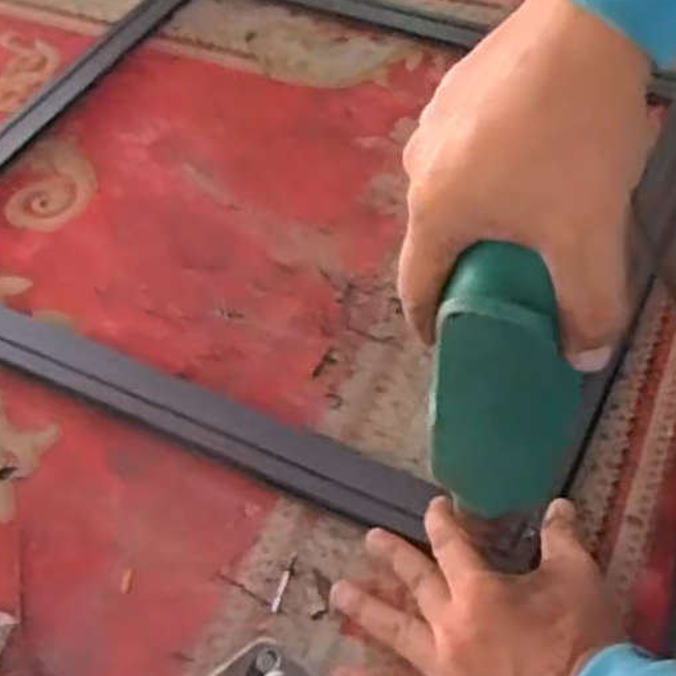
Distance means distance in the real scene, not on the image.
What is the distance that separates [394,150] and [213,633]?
1.378 ft

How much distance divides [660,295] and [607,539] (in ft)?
0.638

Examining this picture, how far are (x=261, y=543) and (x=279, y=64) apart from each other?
1.603 ft

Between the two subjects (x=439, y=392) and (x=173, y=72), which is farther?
(x=173, y=72)

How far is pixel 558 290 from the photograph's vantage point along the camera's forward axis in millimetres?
324

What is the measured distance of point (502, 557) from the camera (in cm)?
52.7

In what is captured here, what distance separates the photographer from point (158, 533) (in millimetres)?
566

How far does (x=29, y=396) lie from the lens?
635mm

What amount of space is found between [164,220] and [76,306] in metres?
0.107

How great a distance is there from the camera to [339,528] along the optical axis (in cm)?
56.1

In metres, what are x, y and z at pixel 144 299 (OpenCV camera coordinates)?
(-0.145, -0.030, 0.700)

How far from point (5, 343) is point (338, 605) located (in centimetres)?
30.6

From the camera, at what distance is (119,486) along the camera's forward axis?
58.7cm

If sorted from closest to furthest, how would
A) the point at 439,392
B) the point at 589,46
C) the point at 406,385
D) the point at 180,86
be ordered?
the point at 589,46 < the point at 439,392 < the point at 406,385 < the point at 180,86

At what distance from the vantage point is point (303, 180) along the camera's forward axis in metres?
0.762

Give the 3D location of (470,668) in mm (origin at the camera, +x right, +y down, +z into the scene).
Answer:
(66, 162, 462)

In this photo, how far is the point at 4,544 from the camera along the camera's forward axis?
57.6cm

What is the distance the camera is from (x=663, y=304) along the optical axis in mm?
645

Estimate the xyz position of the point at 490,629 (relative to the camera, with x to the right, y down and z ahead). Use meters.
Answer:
(0.076, 0.143, 0.463)

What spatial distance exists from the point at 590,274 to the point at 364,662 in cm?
28.3

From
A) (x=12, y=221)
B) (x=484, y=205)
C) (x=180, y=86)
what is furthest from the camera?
(x=180, y=86)

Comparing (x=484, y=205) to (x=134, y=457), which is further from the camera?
(x=134, y=457)
